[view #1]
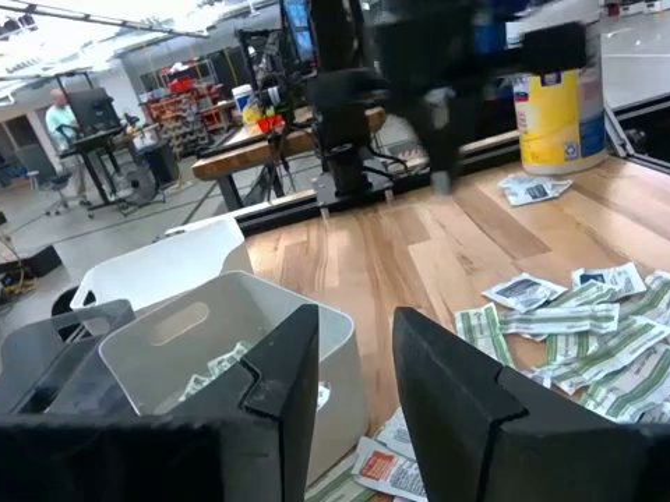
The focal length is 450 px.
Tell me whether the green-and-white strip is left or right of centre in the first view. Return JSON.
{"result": "right"}
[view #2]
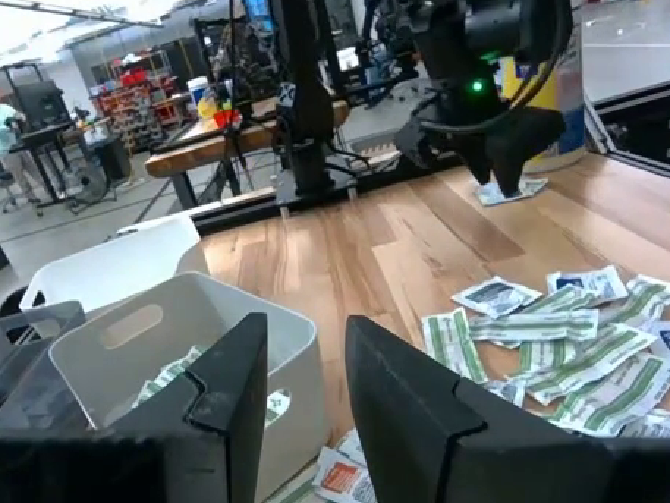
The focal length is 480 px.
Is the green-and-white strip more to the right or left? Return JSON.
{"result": "right"}
